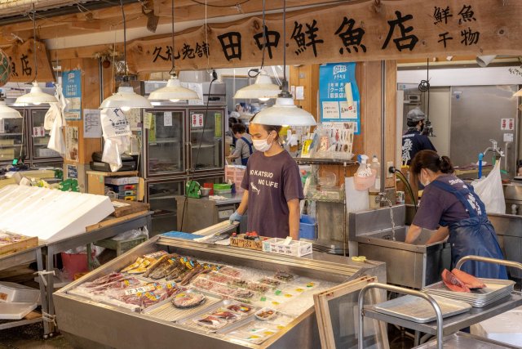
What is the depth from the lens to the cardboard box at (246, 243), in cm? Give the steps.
Edge pixels: (229, 239), (262, 243)
Physical size parallel to the image plane ≈ 23.9 cm
Size in pixels = √((262 − 229)² + (243 − 239)²) = 33 px
Focal length ≈ 650 px
Distance from the camera = focal length × physical size ÷ size in pixels = 650 × 23.9 ÷ 33 = 470.8 cm
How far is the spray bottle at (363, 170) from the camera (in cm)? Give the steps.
Edge pixels: (366, 155), (360, 190)
Physical size parallel to the image plane ≈ 35.8 cm
Size in pixels = √((366 − 360)² + (190 − 155)²) = 36 px
Distance from the camera = focal length × physical size ÷ size in pixels = 650 × 35.8 ÷ 36 = 646.4 cm
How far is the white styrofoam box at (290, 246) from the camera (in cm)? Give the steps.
Edge pixels: (262, 242), (312, 250)
Physical size parallel to the image plane ≈ 35.7 cm
Size in pixels = √((312 − 262)² + (250 − 242)²) = 51 px
Distance from the camera = focal length × physical size ÷ size in pixels = 650 × 35.7 ÷ 51 = 455.0 cm
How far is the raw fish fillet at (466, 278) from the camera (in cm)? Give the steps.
Edge pixels: (451, 270), (484, 287)
Physical size parallel to the image plane ≈ 19.1 cm
Size in pixels = √((484 − 451)² + (287 − 270)²) = 37 px
Distance from the camera = focal length × physical size ÷ size in pixels = 650 × 19.1 ÷ 37 = 335.5 cm
